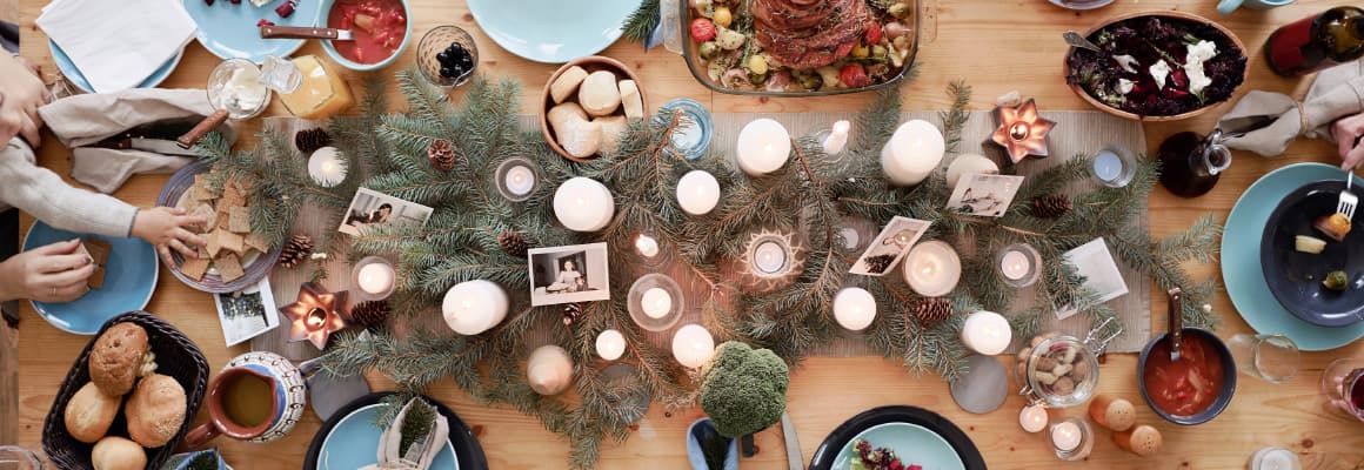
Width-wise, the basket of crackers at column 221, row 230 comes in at 0.19 m.
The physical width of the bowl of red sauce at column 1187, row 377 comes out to 0.13 m.
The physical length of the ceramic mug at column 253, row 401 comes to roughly 0.18 m.
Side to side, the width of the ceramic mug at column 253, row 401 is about 0.12 m.
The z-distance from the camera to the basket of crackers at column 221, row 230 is 1.12 m.
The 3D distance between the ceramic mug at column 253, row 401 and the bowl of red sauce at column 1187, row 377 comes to 1.29 m.
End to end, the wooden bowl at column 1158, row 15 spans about 0.25 m.
